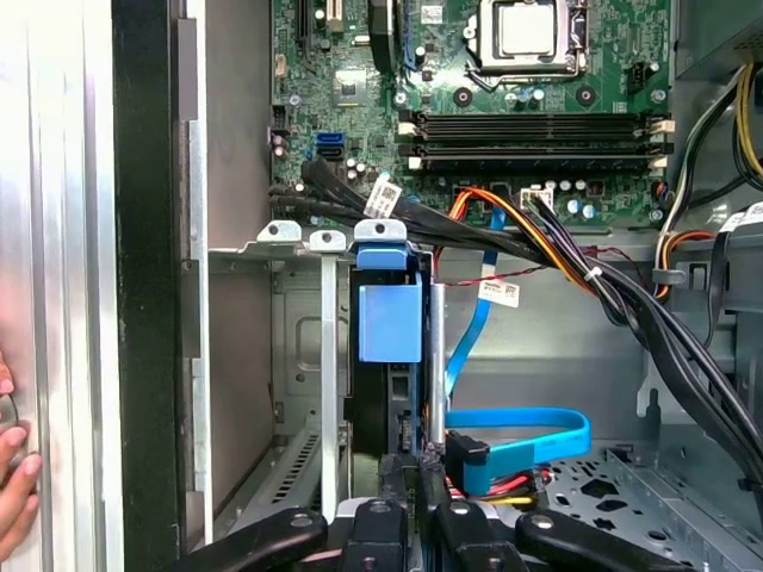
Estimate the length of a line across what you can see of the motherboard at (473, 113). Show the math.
Real span ~ 23.7 cm
Edges: (272, 113), (668, 113)
Span in pixels = 668 - 272 = 396 px
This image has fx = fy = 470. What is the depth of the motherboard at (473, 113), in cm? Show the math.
Distance = focal length * real span / span in pixels = 470 * 23.7 / 396 = 28.1 cm
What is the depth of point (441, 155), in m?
0.281
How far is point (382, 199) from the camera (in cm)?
22.6
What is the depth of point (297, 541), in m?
0.098
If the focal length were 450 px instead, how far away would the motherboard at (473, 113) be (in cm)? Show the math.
Distance = focal length * real span / span in pixels = 450 * 23.7 / 396 = 26.9 cm
